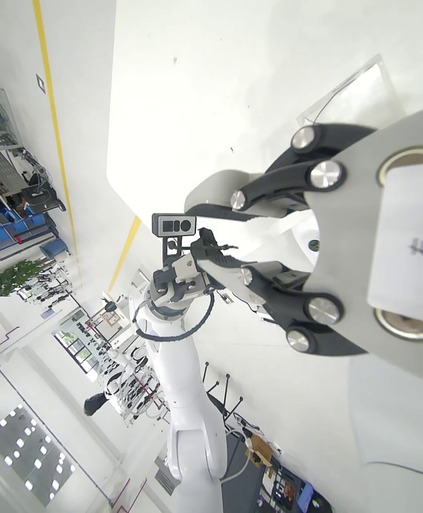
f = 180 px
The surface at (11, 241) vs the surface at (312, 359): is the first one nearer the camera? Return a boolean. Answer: false
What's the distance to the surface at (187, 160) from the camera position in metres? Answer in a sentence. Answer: Looking through the camera, the surface at (187, 160) is about 0.46 m away.
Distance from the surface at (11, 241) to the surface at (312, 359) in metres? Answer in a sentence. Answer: The distance separating the surface at (312, 359) and the surface at (11, 241) is roughly 5.80 m.
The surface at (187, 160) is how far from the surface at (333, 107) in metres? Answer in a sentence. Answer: Measured in 3D, the distance from the surface at (333, 107) to the surface at (187, 160) is 0.30 m.
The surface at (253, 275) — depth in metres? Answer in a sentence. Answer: The camera is separated from the surface at (253, 275) by 0.08 m.
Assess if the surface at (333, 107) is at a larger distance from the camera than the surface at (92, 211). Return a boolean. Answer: false
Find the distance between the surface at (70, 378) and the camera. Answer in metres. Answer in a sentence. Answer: The surface at (70, 378) sits 5.09 m from the camera.
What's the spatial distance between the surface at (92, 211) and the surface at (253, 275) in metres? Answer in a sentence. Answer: The direct distance between the surface at (92, 211) and the surface at (253, 275) works out to 3.18 m.
